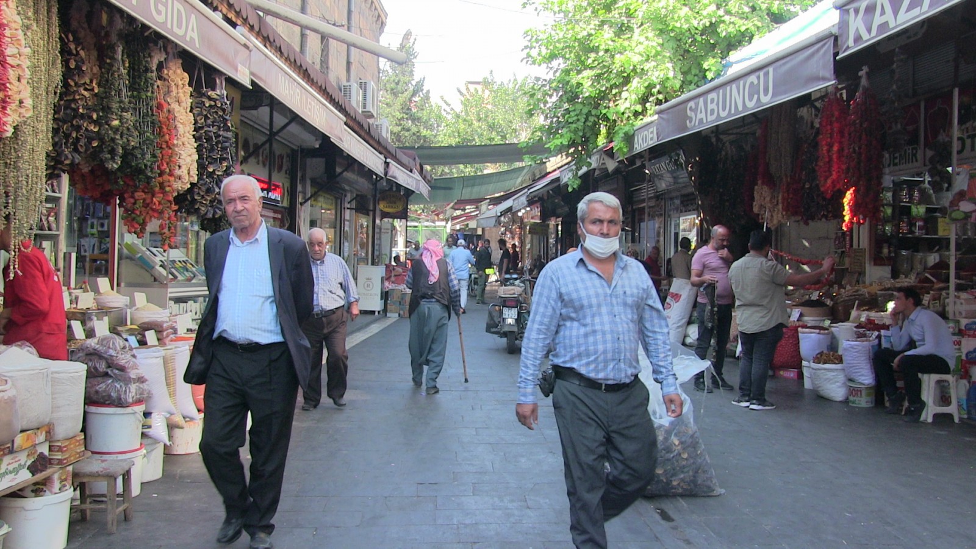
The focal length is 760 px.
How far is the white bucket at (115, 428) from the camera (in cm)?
437.5
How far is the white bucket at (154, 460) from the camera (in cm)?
501.2
